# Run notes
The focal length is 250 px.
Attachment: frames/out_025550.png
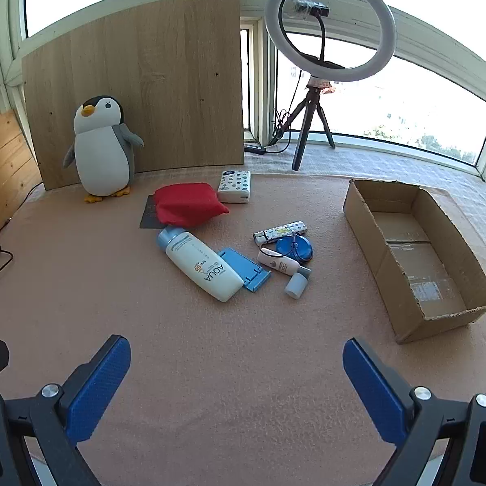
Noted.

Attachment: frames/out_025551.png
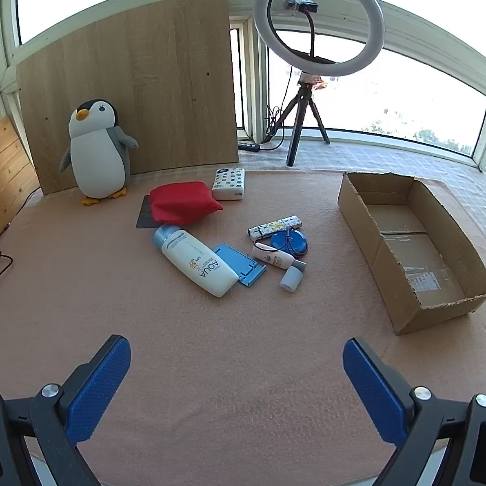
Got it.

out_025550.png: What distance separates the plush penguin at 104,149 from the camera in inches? The plush penguin at 104,149 sits about 15.2 in away.
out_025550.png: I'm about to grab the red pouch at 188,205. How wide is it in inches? Roughly 3.7 in.
